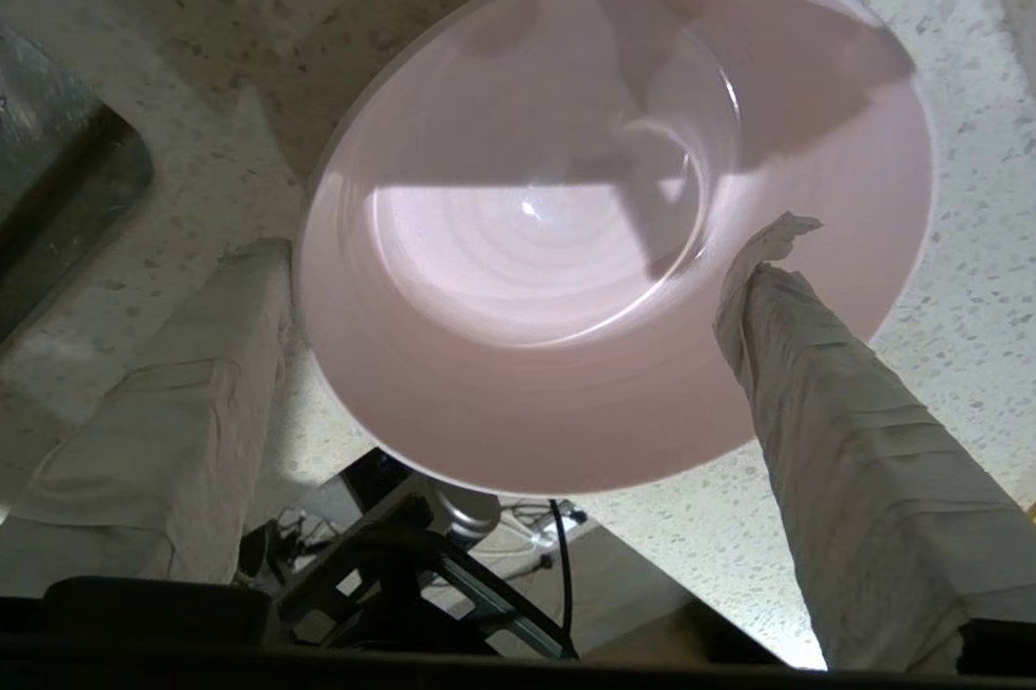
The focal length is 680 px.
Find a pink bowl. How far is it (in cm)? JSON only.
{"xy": [604, 217], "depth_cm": 16.9}
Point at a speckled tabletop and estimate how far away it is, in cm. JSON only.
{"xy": [1014, 250], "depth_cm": 19.2}
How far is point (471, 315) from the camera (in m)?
0.182
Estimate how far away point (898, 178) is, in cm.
12.6
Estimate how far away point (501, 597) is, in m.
0.334
